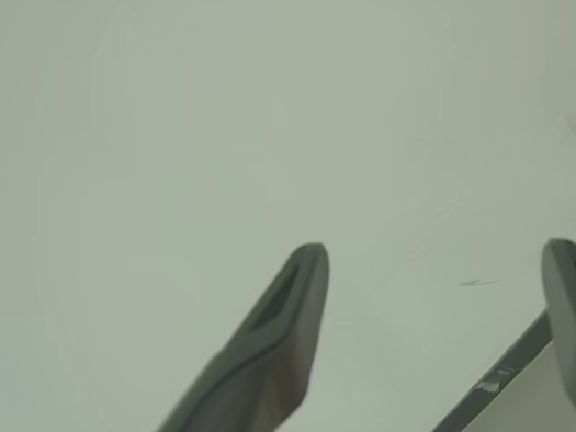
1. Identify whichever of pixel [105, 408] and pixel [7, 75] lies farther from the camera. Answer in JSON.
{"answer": "pixel [105, 408]"}
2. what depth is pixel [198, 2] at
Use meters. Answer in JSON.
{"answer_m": 0.540}
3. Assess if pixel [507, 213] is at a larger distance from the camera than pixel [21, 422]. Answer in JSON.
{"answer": false}
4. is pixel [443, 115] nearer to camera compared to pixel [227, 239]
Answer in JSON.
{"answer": true}
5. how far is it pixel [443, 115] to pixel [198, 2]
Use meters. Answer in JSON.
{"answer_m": 0.266}
